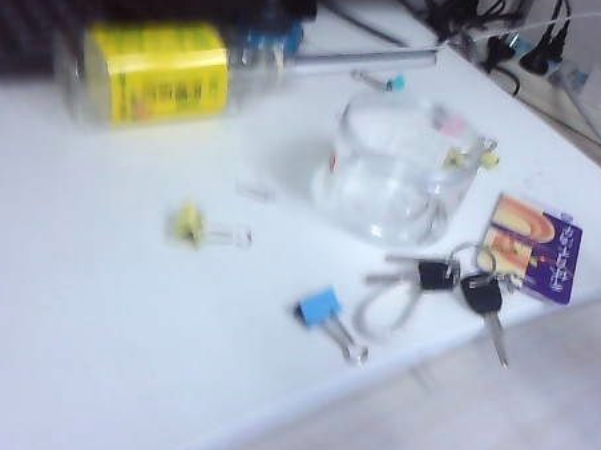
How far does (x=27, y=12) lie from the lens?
1.581 feet

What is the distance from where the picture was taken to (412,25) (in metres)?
0.679

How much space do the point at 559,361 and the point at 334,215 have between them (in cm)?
20.6

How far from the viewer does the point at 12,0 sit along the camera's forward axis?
491 millimetres

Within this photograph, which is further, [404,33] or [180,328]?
[404,33]

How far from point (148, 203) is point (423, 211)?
0.191 meters

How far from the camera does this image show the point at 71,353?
1.005ft

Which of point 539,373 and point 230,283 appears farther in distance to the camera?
point 539,373

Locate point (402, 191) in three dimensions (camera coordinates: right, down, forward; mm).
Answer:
(72, -24, 423)

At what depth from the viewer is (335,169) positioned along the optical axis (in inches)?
16.21

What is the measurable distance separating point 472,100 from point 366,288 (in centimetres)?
29.5

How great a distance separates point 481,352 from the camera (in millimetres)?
432

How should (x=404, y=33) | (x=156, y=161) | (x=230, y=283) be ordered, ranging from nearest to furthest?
(x=230, y=283) < (x=156, y=161) < (x=404, y=33)

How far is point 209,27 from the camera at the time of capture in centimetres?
45.8

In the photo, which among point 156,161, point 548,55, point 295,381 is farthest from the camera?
point 548,55

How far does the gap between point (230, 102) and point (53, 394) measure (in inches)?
10.85

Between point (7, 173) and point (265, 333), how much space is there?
190mm

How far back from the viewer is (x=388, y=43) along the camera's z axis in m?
0.633

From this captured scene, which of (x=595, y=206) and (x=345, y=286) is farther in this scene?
(x=595, y=206)

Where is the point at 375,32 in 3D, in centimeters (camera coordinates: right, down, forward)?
(7.9, -20.3, 63.8)

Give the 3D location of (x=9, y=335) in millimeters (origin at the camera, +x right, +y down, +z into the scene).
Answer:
(-140, 54, 308)

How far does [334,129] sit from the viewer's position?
0.497 m

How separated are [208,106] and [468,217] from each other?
212 mm
